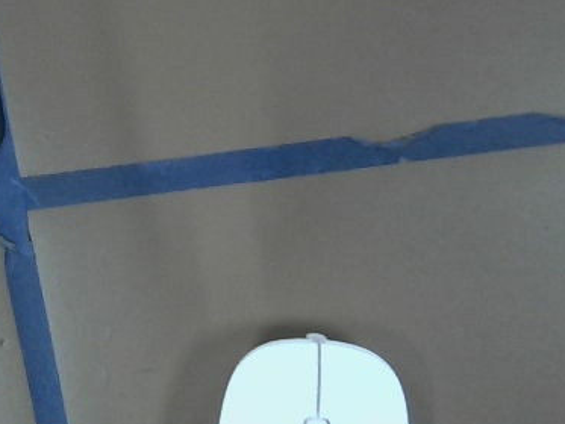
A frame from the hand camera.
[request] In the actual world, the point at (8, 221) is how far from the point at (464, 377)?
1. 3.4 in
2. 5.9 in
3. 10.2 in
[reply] 2
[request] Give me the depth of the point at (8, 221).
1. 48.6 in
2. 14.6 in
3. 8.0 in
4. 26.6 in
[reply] 3
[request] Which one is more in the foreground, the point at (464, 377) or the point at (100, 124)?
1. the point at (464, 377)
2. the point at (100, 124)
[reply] 2
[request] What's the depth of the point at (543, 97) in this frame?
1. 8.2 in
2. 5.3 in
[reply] 1
